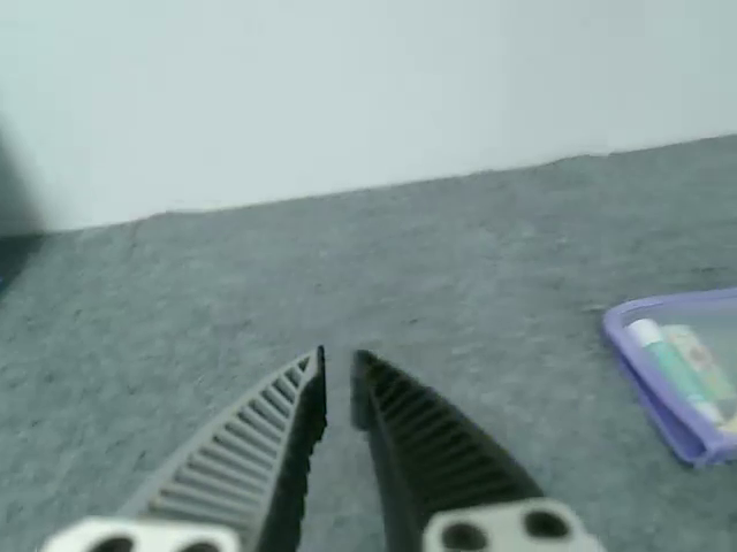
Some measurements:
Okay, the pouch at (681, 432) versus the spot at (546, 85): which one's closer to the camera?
It looks like the pouch at (681, 432) is nearer.
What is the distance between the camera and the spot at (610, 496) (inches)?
Looks like 10.5 in.
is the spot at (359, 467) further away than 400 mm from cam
No.
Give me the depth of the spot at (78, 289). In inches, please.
Approximately 16.4 in.
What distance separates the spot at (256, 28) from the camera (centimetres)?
I'd estimate 41.5 cm.
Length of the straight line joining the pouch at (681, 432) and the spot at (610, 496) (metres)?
Somewhere around 0.059 m.
